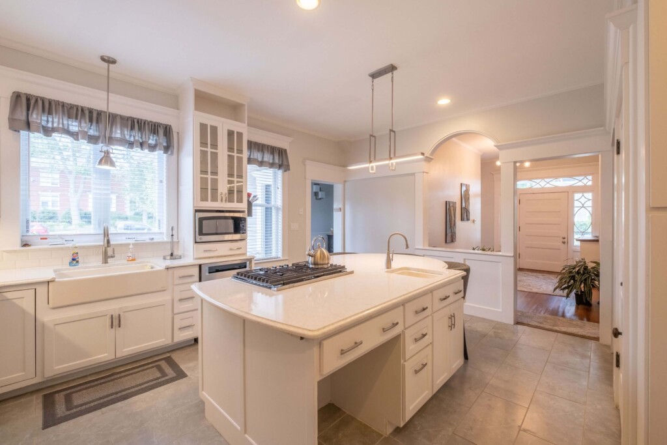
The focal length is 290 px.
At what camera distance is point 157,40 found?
2.43 m

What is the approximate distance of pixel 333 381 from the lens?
2049 millimetres

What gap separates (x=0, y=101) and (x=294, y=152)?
3.14m

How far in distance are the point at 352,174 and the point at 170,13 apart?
3745mm

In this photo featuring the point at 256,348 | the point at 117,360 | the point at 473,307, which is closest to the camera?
the point at 256,348

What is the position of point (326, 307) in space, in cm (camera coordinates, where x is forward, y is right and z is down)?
(142, -3, 41)

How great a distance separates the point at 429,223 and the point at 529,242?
402 cm

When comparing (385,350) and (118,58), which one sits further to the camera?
(118,58)

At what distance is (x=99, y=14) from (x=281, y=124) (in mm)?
2572

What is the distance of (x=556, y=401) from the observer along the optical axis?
2.11 m

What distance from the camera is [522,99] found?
140 inches

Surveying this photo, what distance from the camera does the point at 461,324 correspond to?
2.40 m

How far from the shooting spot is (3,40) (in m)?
2.43

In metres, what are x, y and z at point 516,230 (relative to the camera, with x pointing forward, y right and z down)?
(3.65, 2.29, 0.10)

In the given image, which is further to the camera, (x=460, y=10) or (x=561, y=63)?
(x=561, y=63)

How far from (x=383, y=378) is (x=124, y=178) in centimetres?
323

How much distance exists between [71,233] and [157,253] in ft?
2.48

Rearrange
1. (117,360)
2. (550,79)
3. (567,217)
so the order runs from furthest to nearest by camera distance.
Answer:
(567,217), (550,79), (117,360)

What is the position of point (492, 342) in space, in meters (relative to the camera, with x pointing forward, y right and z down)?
(3.10, 1.68, 1.27)

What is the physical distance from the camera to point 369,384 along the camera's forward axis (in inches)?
72.4

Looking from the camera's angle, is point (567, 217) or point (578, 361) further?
point (567, 217)

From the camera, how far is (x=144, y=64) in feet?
9.25

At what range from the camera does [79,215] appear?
288cm
